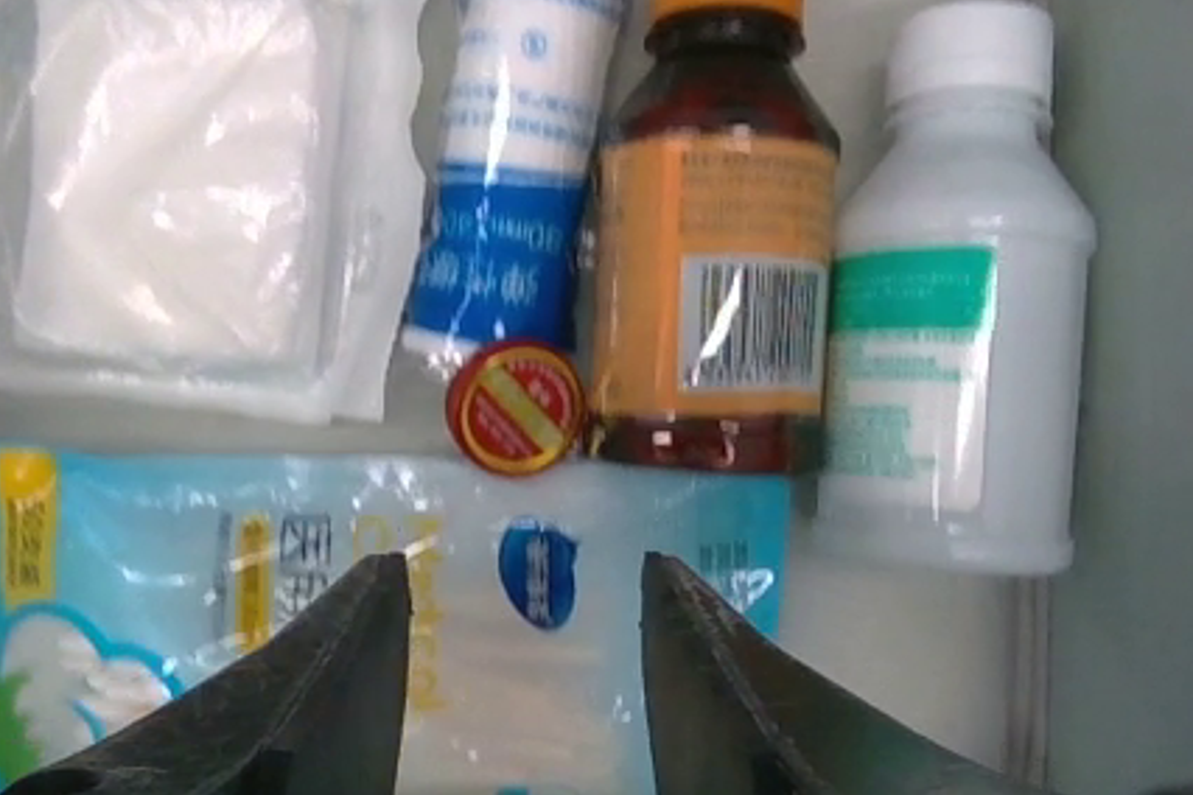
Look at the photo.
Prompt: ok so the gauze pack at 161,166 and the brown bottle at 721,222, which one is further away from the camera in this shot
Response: the gauze pack

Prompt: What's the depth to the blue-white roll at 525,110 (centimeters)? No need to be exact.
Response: about 20 centimeters

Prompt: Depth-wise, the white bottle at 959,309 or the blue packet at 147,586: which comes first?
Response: the white bottle

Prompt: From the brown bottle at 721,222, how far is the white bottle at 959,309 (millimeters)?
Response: about 43 millimeters

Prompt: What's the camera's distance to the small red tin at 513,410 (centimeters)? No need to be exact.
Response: about 20 centimeters

